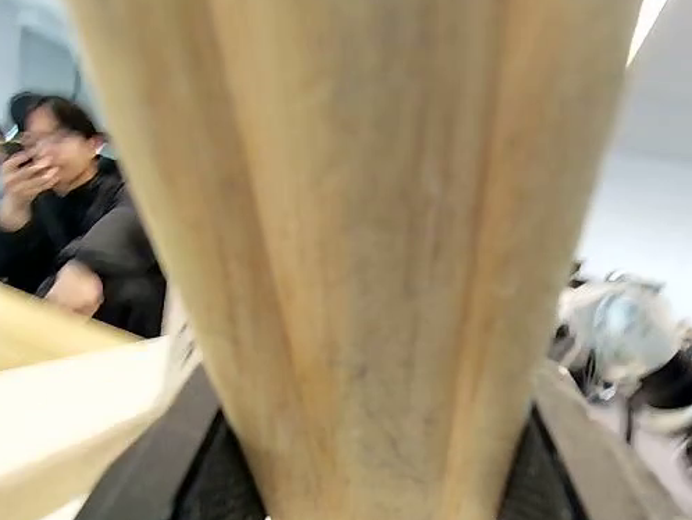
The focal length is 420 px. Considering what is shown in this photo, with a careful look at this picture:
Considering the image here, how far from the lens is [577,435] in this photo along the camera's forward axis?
0.055 meters

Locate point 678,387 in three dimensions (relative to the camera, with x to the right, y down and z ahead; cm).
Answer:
(25.8, 9.8, 30.5)

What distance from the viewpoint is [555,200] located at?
1.70 inches

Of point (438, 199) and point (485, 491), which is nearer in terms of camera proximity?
point (438, 199)

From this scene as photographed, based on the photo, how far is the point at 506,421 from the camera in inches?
2.26

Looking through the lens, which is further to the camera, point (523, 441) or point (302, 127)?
point (523, 441)

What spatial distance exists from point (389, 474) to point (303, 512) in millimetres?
19

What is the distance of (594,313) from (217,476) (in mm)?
313

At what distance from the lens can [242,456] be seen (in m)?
0.065

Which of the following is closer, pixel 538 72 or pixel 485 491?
pixel 538 72

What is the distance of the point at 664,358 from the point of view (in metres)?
0.293

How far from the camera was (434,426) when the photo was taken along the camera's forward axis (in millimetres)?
58

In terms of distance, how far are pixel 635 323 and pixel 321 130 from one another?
335mm

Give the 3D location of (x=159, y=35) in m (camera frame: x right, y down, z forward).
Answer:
(-0.016, -0.019, 0.039)

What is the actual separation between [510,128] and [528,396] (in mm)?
37

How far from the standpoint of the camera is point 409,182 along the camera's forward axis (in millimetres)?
42

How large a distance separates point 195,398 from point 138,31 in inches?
1.91

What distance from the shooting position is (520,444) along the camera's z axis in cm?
6.1

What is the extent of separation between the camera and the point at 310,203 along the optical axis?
4.4 centimetres

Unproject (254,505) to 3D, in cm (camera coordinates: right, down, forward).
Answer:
(-1.6, 4.2, 7.0)
